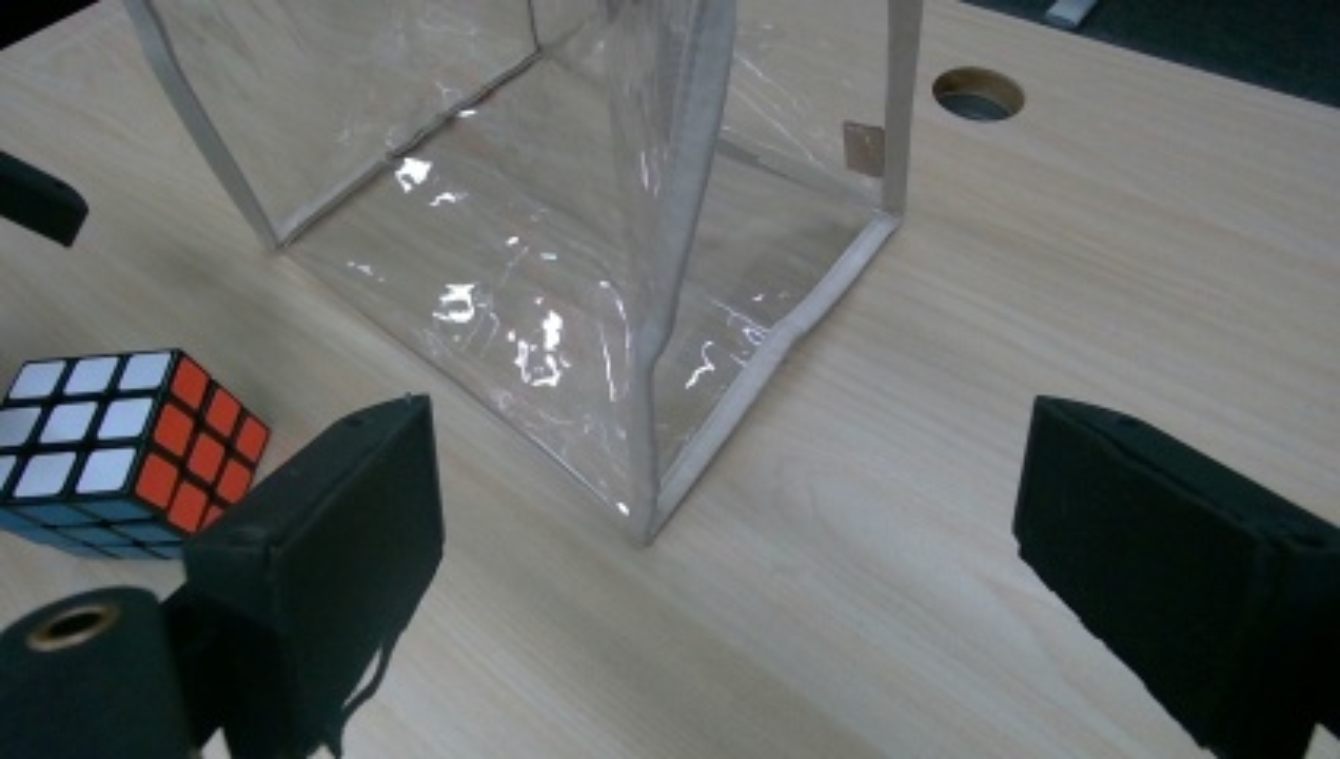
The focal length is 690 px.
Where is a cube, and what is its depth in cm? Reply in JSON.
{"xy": [131, 441], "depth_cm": 21.8}
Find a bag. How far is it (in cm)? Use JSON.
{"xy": [583, 181], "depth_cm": 35.6}
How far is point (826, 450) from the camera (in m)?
0.27
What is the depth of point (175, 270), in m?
0.34
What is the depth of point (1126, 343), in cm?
28.8
